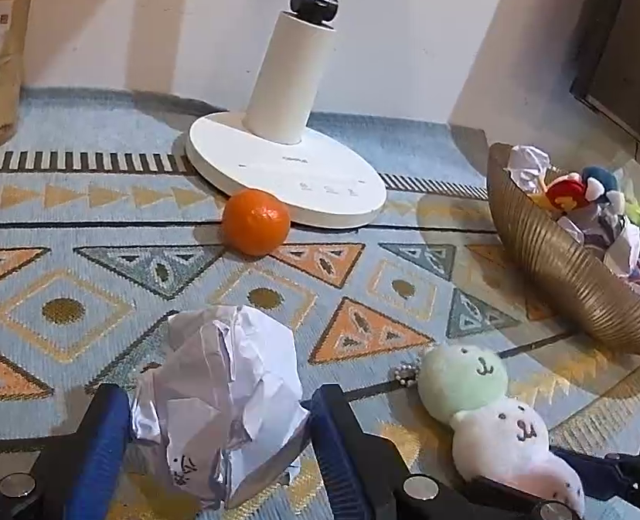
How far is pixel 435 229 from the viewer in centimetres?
38.2

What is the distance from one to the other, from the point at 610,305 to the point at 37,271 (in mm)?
342

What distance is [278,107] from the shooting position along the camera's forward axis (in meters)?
0.35

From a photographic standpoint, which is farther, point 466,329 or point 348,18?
point 348,18

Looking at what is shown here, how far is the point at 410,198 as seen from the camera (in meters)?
0.42

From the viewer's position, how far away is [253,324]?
0.13m

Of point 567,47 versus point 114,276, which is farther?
point 567,47

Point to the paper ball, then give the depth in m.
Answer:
(221, 402), 0.112 m

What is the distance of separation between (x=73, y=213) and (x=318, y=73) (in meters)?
0.21

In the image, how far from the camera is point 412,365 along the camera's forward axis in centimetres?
23.7

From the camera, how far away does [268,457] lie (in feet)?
0.36

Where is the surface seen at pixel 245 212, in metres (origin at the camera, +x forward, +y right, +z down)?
(0.245, -0.039, -0.025)

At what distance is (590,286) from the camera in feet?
0.94

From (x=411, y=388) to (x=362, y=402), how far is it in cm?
3.2

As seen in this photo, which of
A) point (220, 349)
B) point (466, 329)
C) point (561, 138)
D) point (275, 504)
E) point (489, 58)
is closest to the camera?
point (220, 349)

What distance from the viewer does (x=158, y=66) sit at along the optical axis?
354mm

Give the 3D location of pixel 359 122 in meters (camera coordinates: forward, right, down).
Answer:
(0.488, 0.045, -0.144)

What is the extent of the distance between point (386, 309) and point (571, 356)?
16.4cm
